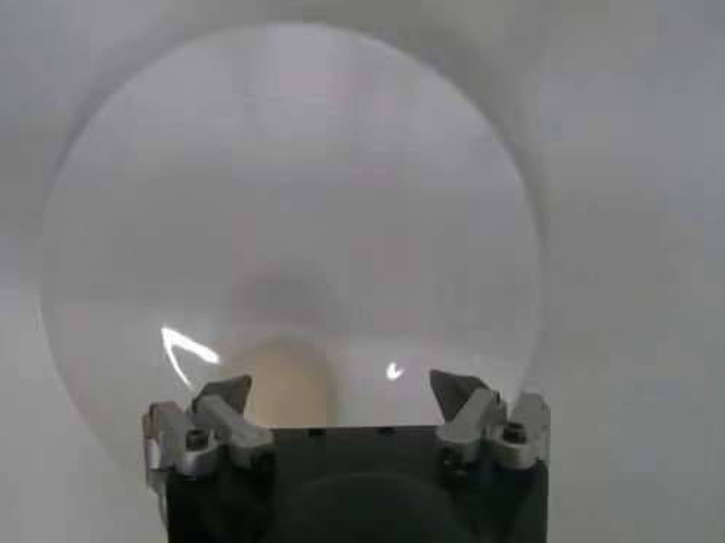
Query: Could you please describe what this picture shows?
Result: A dark gripper with two metal fingers is above a shiny, round, whitish dish-like object, with a blurry beige rounded item partly visible near the left finger.
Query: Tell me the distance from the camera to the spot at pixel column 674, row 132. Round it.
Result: 0.35 metres
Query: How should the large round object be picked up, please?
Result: Gently, by its rim.
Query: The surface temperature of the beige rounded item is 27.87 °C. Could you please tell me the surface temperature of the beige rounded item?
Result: Its surface temperature is 27.87 °C.
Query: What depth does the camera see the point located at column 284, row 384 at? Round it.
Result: 0.32 metres
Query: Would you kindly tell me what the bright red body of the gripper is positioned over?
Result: The gripper's body is actually black, not red, and it is over a round whitish object.
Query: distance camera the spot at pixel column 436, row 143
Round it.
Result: 0.31 metres
